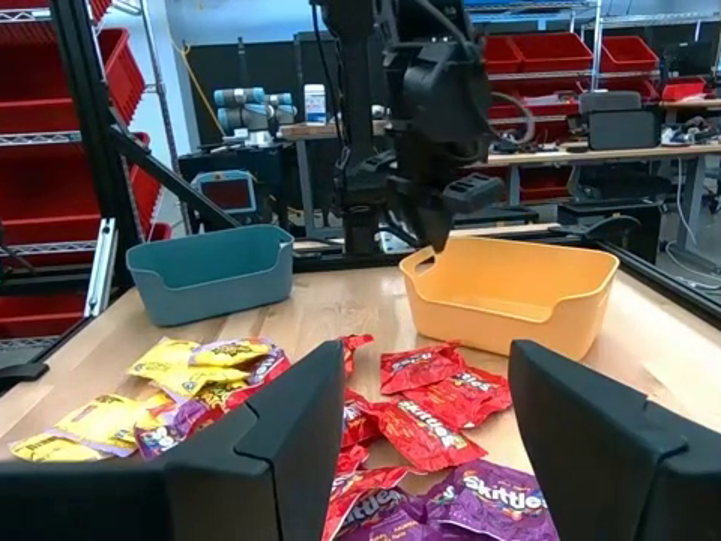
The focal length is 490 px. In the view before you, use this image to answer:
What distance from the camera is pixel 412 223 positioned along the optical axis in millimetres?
545

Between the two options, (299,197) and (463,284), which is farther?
(299,197)

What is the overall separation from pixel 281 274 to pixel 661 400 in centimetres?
44.3

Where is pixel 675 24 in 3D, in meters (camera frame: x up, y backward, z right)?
(1.597, -3.054, 2.045)

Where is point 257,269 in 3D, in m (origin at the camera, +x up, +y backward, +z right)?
(0.001, -0.732, -0.151)

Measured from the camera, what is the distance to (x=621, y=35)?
306.3 cm

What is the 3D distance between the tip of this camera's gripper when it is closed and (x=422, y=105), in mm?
361

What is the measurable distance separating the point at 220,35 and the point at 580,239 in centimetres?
316.8

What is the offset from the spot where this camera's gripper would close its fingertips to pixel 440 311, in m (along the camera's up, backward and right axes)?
(-0.023, -0.382, 0.066)

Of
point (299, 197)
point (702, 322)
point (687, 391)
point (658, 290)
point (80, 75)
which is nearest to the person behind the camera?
point (687, 391)

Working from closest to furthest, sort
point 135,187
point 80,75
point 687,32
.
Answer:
1. point 80,75
2. point 135,187
3. point 687,32

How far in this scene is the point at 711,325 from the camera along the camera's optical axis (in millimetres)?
494

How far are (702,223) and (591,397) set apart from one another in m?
4.239

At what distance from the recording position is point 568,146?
2588 millimetres

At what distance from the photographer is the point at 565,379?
82 mm

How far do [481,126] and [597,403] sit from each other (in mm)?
401

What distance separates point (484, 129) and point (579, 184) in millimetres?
2562

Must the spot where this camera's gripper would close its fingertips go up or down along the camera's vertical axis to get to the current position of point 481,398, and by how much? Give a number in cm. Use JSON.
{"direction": "down", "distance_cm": 8.5}

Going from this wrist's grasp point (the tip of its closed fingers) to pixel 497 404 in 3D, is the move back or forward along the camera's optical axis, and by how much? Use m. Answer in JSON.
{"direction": "forward", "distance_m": 0.278}

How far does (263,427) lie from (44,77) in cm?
141.2

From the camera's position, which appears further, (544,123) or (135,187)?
(544,123)

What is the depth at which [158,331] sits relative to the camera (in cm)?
59.0

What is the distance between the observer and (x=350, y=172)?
689mm

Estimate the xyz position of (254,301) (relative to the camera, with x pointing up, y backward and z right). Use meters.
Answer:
(-0.040, -0.635, -0.135)

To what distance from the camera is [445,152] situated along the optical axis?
0.485 metres

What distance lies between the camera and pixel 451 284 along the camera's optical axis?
24.07 inches
